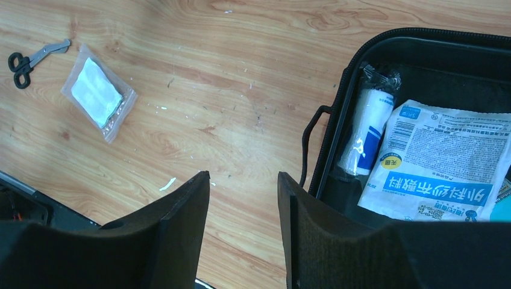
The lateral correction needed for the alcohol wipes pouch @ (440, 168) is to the right.
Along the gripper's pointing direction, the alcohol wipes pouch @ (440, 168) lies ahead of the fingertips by 4.1 cm.
